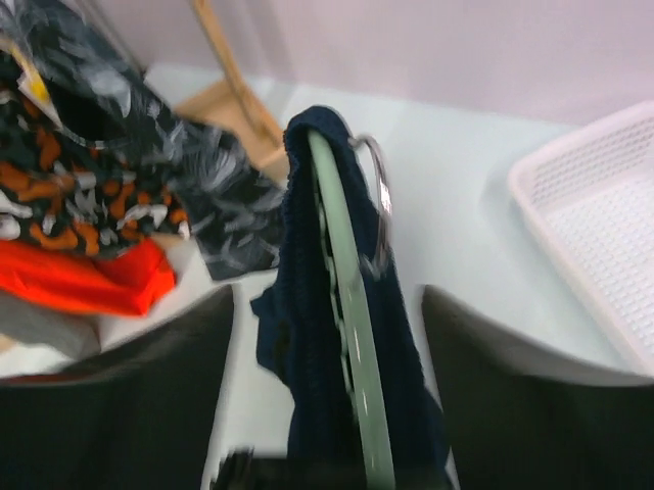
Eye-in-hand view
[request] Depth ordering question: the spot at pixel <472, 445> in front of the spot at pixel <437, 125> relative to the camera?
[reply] Yes.
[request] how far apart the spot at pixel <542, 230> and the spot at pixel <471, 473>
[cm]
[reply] 40 cm.
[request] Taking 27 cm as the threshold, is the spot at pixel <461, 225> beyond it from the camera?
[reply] Yes.
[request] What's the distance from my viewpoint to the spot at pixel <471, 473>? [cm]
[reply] 9 cm.
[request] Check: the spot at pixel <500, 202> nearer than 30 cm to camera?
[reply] No.
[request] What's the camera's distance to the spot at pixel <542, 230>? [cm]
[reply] 43 cm.
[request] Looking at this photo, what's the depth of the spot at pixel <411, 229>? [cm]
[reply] 57 cm.
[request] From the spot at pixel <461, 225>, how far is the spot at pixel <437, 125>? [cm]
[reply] 19 cm.
